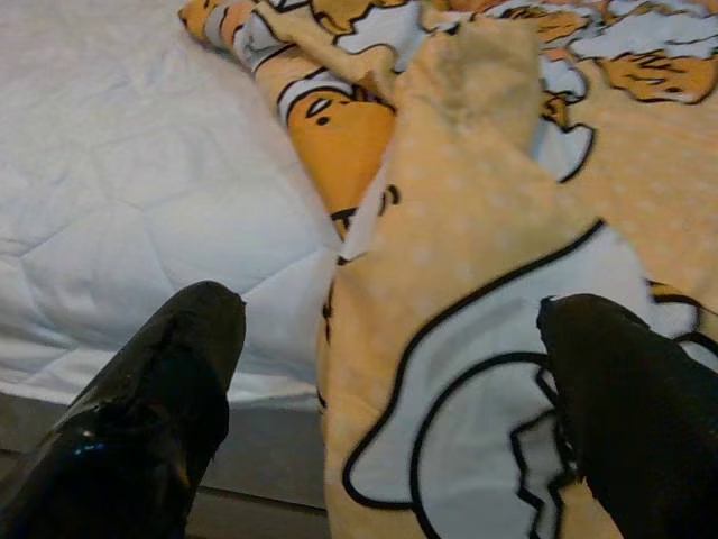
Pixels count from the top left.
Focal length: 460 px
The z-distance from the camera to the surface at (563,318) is 9.7 centimetres.
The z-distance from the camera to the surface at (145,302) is 33.3 centimetres.
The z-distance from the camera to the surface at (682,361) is 7.1 centimetres.
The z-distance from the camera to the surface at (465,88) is 33.6 centimetres.
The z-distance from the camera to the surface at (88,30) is 67.4 centimetres.
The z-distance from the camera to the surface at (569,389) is 9.1 centimetres.
